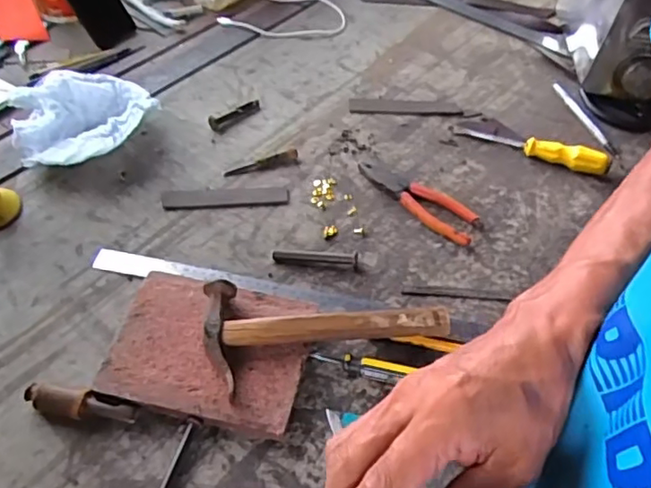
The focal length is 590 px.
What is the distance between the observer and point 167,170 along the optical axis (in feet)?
2.449

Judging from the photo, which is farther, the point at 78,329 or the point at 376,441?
the point at 78,329

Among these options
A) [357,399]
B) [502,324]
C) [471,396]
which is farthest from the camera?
[357,399]

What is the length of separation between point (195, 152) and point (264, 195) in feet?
0.392

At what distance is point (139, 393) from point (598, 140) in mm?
661

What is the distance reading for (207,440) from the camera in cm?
52.9

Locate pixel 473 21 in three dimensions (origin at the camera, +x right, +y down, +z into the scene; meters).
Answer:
(0.253, -0.378, 1.001)

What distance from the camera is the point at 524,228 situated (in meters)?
0.703

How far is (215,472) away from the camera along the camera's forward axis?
1.677ft

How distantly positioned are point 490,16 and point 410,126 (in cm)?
35.3

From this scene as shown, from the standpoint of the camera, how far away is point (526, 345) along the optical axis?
0.282 meters

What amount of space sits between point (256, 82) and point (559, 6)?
55.5 centimetres

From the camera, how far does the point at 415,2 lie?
1032 millimetres

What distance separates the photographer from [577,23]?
3.243ft

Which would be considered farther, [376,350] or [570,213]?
[570,213]

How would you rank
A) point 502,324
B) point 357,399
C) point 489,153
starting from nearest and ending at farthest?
1. point 502,324
2. point 357,399
3. point 489,153

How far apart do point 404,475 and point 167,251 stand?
0.471m

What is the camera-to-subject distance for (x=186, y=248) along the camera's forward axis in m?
0.666

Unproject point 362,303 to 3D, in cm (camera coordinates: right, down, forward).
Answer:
(4.0, 6.4, 62.6)

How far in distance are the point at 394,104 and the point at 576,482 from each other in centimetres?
65.0

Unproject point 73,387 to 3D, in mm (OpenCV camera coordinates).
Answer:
(-234, 134, 547)

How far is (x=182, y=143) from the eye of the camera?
77.9 centimetres

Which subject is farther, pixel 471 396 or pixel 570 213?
pixel 570 213
